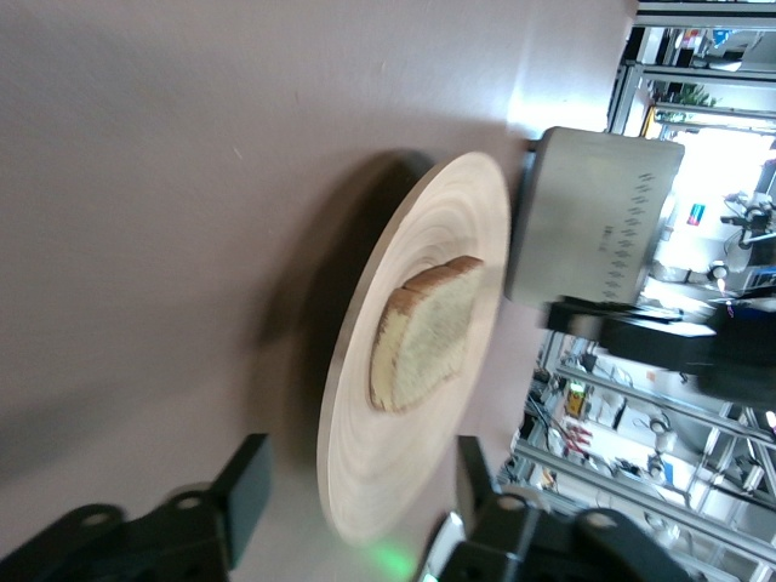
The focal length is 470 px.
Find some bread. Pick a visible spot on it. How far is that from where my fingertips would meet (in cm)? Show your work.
Where the fingertips would meet: at (362, 473), depth ≈ 16.4 cm
Bread: at (418, 348), depth ≈ 29.8 cm
Ahead = object depth - fingertip depth = 29.8 - 16.4 = 13.4 cm
Right of the fingertips ≈ 2.7 cm
Down from the fingertips ≈ -2.9 cm
Distance = sqrt(ahead^2 + right^2 + down^2) = sqrt(13.4^2 + 2.7^2 + (-2.9)^2) = 14.0 cm
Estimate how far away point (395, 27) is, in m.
0.25
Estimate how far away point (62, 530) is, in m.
0.10
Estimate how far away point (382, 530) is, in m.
0.35
